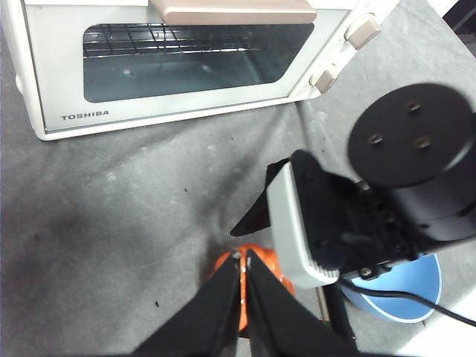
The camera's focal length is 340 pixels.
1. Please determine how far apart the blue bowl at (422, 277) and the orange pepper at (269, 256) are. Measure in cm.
approx. 19.8 centimeters
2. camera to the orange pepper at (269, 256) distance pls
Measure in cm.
approx. 32.8 centimeters
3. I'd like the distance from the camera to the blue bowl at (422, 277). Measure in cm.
approx. 39.6 centimeters
